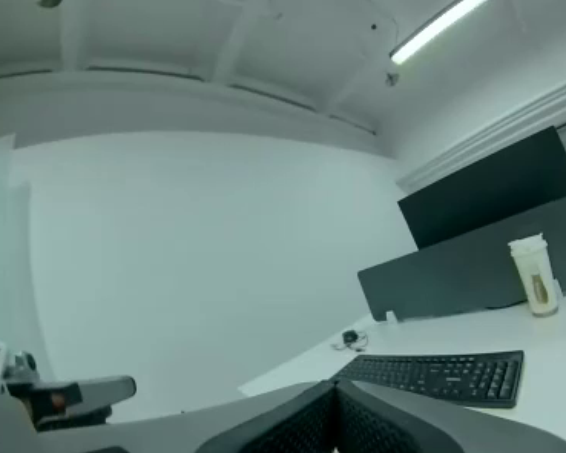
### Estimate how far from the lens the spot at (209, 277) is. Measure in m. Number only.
1.52

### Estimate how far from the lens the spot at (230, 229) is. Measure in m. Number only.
1.75

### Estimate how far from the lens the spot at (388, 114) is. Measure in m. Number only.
3.61

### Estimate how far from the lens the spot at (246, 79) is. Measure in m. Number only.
2.82

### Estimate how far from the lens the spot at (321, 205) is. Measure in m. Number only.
2.30

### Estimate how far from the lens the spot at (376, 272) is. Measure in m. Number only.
0.84

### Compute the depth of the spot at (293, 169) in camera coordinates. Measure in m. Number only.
2.38

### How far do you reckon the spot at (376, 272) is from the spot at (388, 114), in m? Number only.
3.78

